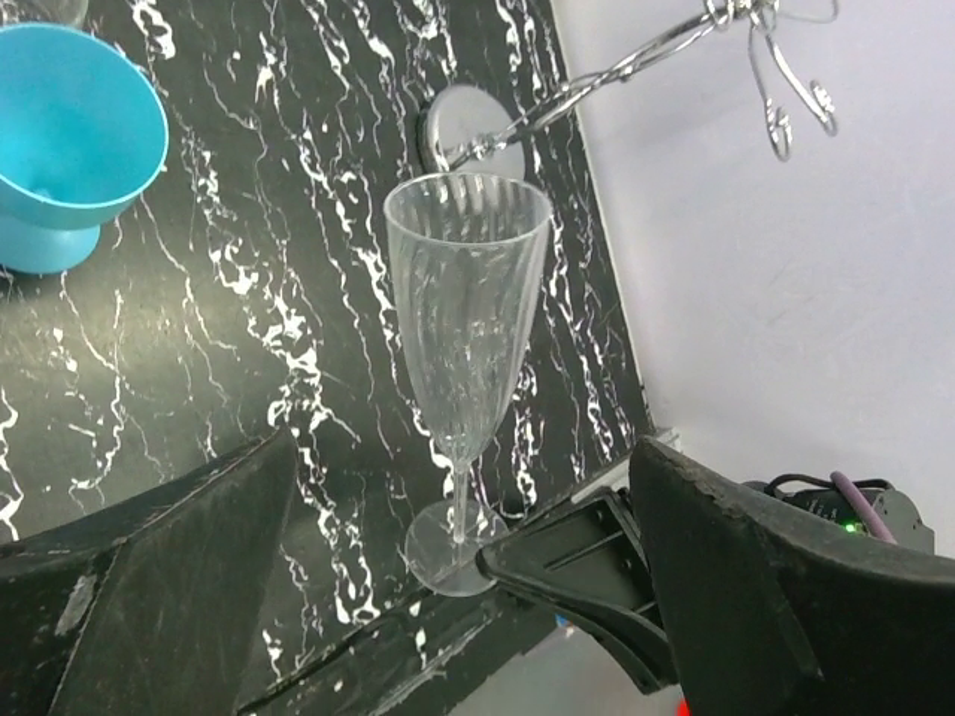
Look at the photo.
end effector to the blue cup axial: 22.2 centimeters
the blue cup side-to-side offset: left: 21.3 centimeters
